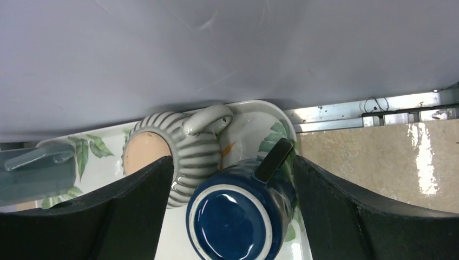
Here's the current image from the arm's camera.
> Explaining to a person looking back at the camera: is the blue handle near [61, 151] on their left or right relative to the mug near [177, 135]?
Right.
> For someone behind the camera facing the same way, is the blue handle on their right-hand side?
No.
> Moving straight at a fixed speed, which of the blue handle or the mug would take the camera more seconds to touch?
The blue handle.
